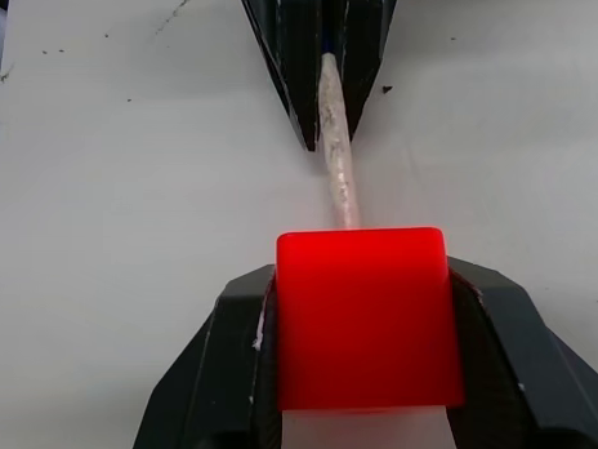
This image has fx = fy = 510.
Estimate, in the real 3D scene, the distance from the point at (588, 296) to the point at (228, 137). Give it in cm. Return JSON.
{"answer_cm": 8.3}
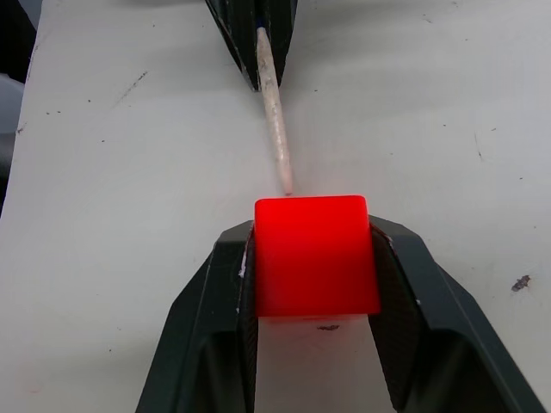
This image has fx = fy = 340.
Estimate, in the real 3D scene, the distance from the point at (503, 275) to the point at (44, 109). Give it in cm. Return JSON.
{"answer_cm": 16.4}
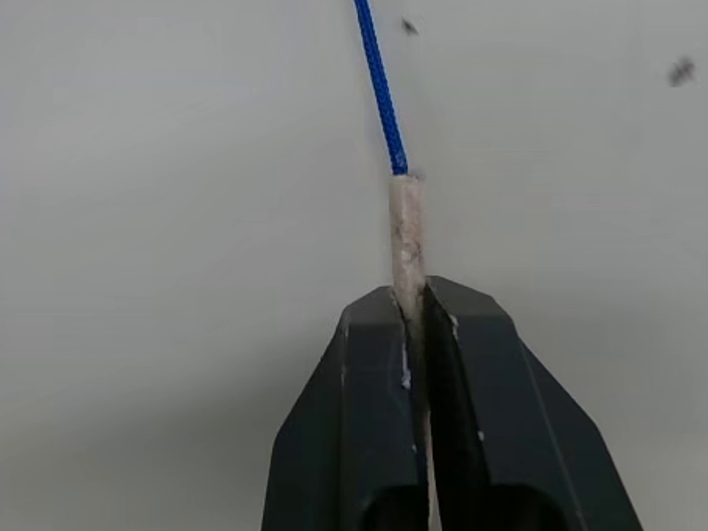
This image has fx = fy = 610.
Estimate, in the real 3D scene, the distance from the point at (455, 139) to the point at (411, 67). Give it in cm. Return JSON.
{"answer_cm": 1.6}
